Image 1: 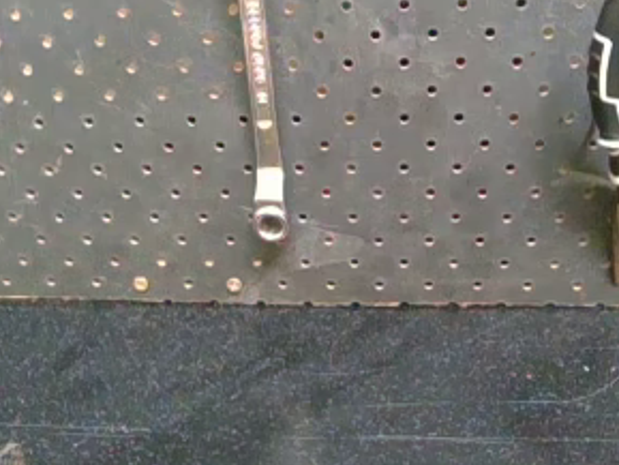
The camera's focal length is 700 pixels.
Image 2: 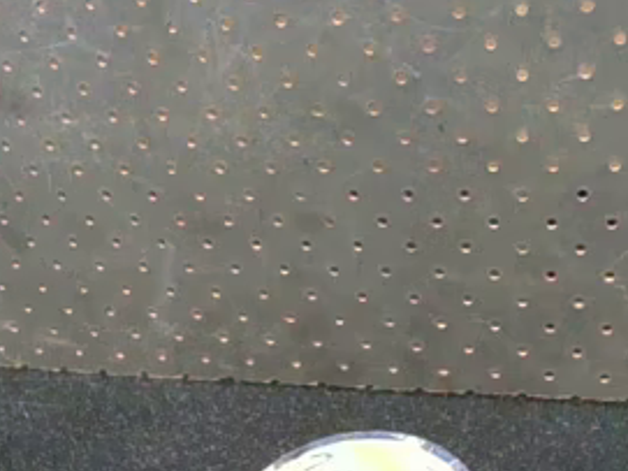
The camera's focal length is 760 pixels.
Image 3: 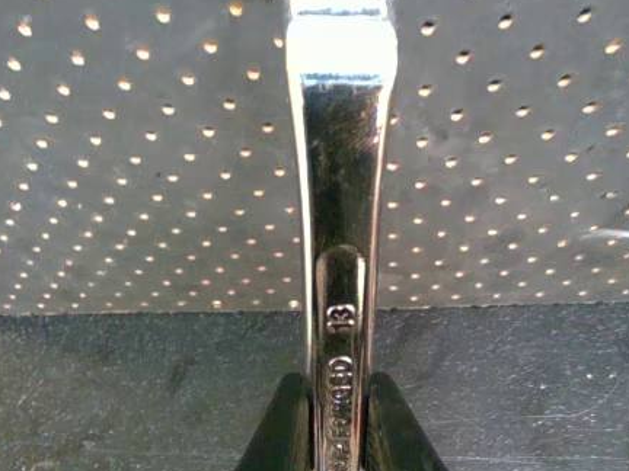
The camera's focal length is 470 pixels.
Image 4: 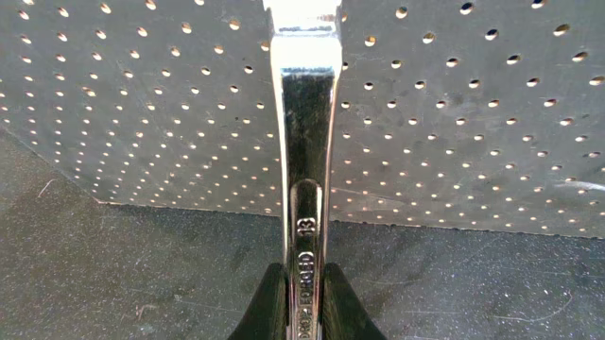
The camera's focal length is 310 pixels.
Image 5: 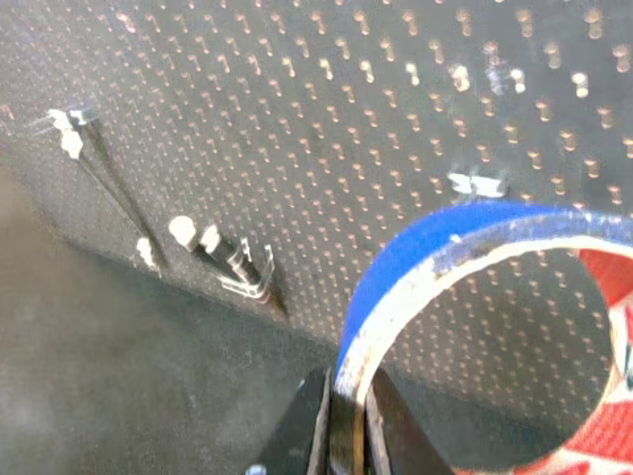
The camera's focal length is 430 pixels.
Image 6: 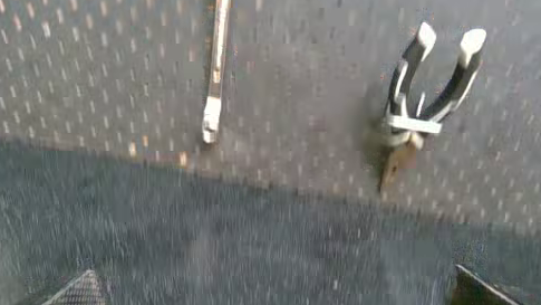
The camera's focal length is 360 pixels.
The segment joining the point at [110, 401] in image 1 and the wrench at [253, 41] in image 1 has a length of 180 mm.
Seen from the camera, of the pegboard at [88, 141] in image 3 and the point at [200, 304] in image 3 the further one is the point at [200, 304] in image 3.
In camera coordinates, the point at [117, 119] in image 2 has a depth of 387 mm.
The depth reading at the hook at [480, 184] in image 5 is 235 mm.
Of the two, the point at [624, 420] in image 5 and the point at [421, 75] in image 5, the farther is the point at [421, 75] in image 5.
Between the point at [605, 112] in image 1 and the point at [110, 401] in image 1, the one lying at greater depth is the point at [110, 401] in image 1.
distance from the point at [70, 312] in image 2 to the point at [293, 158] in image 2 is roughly 165 mm
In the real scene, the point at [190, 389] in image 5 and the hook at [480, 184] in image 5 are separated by 358 mm, point to point.
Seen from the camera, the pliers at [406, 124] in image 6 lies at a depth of 303 mm.
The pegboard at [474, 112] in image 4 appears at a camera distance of 167 mm.
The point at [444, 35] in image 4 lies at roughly 136 mm from the camera.
